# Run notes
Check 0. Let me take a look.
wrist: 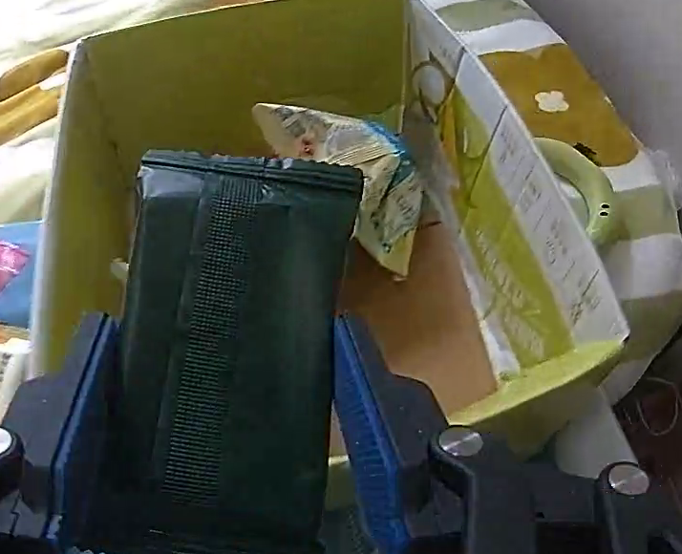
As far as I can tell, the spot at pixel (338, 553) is 11.3 inches from the camera.
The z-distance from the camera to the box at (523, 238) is 11.9 inches.
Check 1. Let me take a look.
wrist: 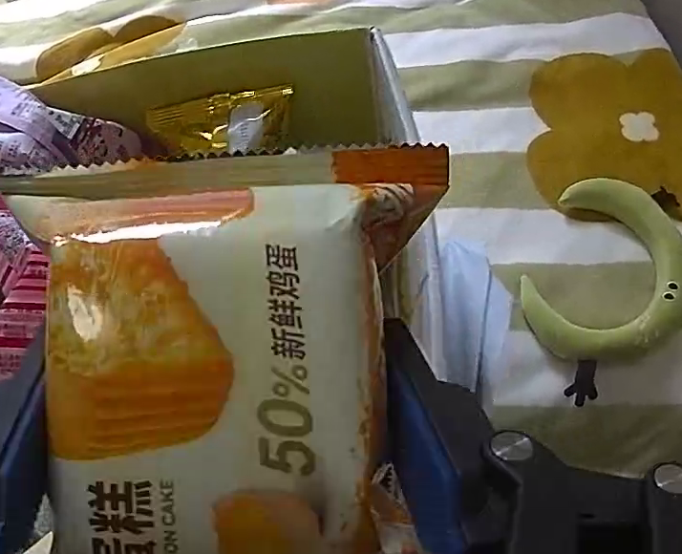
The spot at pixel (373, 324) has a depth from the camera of 3.8 inches.
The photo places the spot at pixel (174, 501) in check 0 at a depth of 4.0 inches.
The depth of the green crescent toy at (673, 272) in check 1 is 18.8 inches.
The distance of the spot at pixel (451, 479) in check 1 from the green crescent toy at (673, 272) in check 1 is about 19.4 inches.
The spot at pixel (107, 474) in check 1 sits 3.1 inches from the camera.
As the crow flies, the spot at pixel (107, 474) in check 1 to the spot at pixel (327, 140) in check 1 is 10.5 inches.
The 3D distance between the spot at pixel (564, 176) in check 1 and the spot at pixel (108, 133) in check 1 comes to 17.9 inches.
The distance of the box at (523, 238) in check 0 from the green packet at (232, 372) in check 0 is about 9.1 inches.
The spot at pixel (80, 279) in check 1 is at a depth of 3.4 inches.
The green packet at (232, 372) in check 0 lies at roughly 4.2 inches from the camera.
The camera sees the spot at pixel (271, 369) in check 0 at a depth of 4.2 inches.
